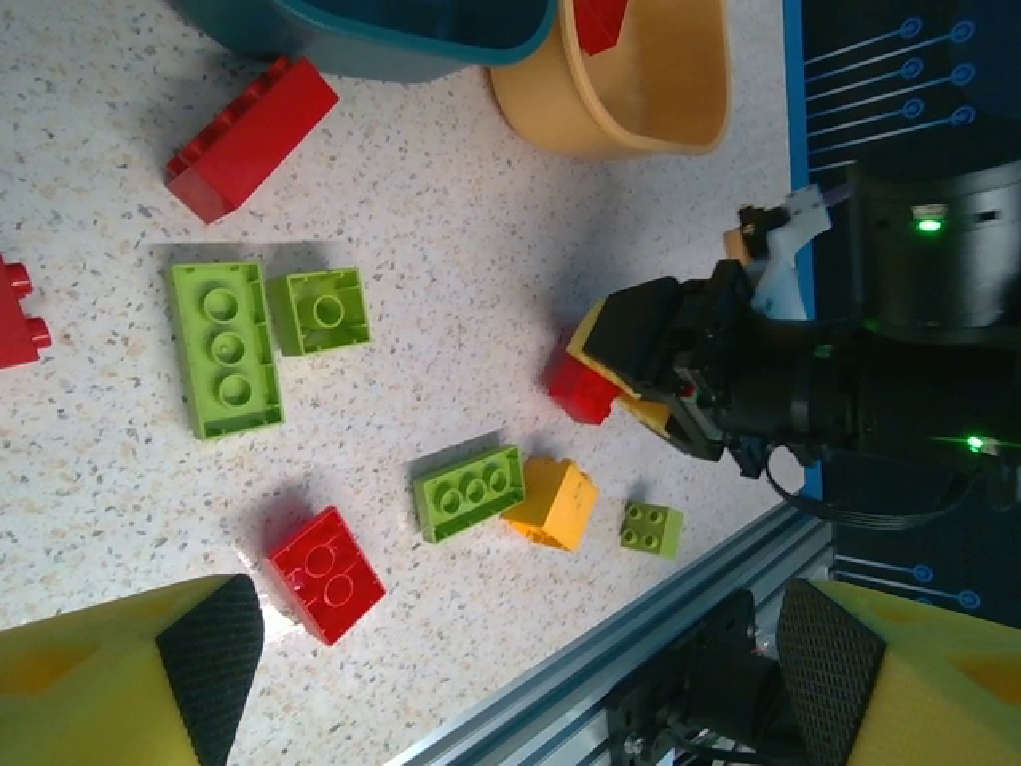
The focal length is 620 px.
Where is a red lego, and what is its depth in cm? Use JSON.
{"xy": [228, 160], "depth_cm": 21.0}
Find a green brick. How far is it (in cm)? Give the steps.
Pixel: (220, 327)
Endpoints: (212, 264), (238, 431)
Apparent span = √((238 − 212)² + (431 − 264)²) = 169 px
Real span ≈ 6.3 cm
Distance from the camera = focal length × real span ÷ apparent span = 620 × 6.3 ÷ 169 = 23.1 cm
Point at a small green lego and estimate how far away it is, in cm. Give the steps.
Pixel: (321, 315)
Endpoints: (275, 319), (364, 300)
Apparent span = √((364 − 275)² + (319 − 300)²) = 91 px
Real span ≈ 3.6 cm
Distance from the camera = focal length × real span ÷ apparent span = 620 × 3.6 ÷ 91 = 24.5 cm
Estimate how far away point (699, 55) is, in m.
0.391
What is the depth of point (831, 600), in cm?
7.9
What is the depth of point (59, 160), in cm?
20.3
